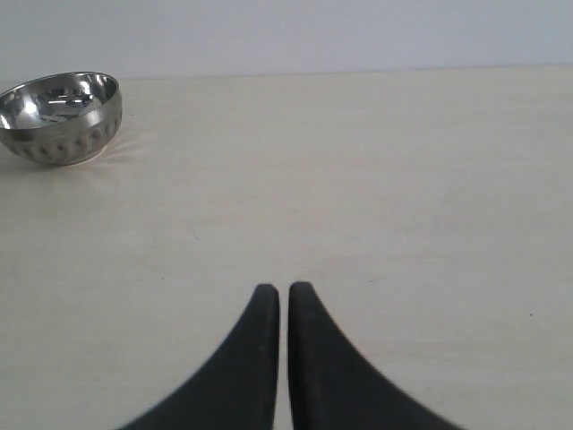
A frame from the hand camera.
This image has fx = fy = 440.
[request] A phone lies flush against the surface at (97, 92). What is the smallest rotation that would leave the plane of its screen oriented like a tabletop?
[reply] 56 degrees.
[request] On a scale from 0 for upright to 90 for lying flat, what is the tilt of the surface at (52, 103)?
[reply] 44 degrees.
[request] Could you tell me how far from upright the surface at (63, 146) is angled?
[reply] 21 degrees.
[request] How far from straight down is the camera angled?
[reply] 50 degrees.
